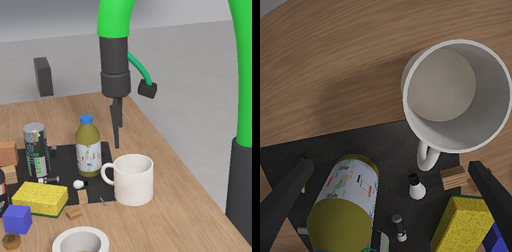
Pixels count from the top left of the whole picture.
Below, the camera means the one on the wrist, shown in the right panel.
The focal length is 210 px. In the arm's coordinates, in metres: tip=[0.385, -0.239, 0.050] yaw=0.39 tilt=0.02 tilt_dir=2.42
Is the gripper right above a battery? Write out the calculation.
Battery: pixel (399, 227)
Going straight down, the gripper lands at: (393, 113)
Error right in the image ~ 0.009 m
Error up in the image ~ -0.167 m
Image right, in the arm's axes = (cos(yaw), sin(yaw)) = (cos(0.39), sin(0.39)) = (0.925, 0.380)
Image up, in the arm's axes = (-sin(yaw), cos(yaw)) = (-0.380, 0.925)
Move = error right * image right + error up * image up = 0.009 * (0.925, 0.380) + (-0.167) * (-0.380, 0.925) = (0.072, -0.151) m
Goal = tip + move = (0.385, -0.239) + (0.072, -0.151) = (0.457, -0.390) m
Length of the move = sqrt(0.072**2 + (-0.151)**2) = 0.167 m
Lined up (within 0.02 m)? 0.167 >= 0.02, so no
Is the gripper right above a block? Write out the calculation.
Block: pixel (453, 177)
Going straight down, the gripper lands at: (393, 113)
Error right in the image ~ 0.076 m
Error up in the image ~ -0.076 m
Image right, in the arm's axes = (cos(yaw), sin(yaw)) = (cos(0.39), sin(0.39)) = (0.925, 0.380)
Image up, in the arm's axes = (-sin(yaw), cos(yaw)) = (-0.380, 0.925)
Move = error right * image right + error up * image up = 0.076 * (0.925, 0.380) + (-0.076) * (-0.380, 0.925) = (0.099, -0.041) m
Goal = tip + move = (0.385, -0.239) + (0.099, -0.041) = (0.484, -0.280) m
Length of the move = sqrt(0.099**2 + (-0.041)**2) = 0.107 m
Lined up (within 0.02 m)? 0.107 >= 0.02, so no
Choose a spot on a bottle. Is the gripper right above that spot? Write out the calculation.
Bottle: pixel (342, 217)
Going straight down, the gripper lands at: (393, 113)
Error right in the image ~ -0.040 m
Error up in the image ~ -0.057 m
Image right, in the arm's axes = (cos(yaw), sin(yaw)) = (cos(0.39), sin(0.39)) = (0.925, 0.380)
Image up, in the arm's axes = (-sin(yaw), cos(yaw)) = (-0.380, 0.925)
Move = error right * image right + error up * image up = -0.040 * (0.925, 0.380) + (-0.057) * (-0.380, 0.925) = (-0.015, -0.068) m
Goal = tip + move = (0.385, -0.239) + (-0.015, -0.068) = (0.370, -0.307) m
Length of the move = sqrt((-0.015)**2 + (-0.068)**2) = 0.070 m
Lined up (within 0.02 m)? 0.070 >= 0.02, so no
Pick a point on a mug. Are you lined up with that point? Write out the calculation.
Mug: pixel (455, 98)
Going straight down, the gripper lands at: (393, 113)
Error right in the image ~ 0.071 m
Error up in the image ~ 0.020 m
Image right, in the arm's axes = (cos(yaw), sin(yaw)) = (cos(0.39), sin(0.39)) = (0.925, 0.380)
Image up, in the arm's axes = (-sin(yaw), cos(yaw)) = (-0.380, 0.925)
Move = error right * image right + error up * image up = 0.071 * (0.925, 0.380) + 0.020 * (-0.380, 0.925) = (0.058, 0.045) m
Goal = tip + move = (0.385, -0.239) + (0.058, 0.045) = (0.443, -0.194) m
Length of the move = sqrt(0.058**2 + 0.045**2) = 0.073 m
Lined up (within 0.02 m)? 0.073 >= 0.02, so no
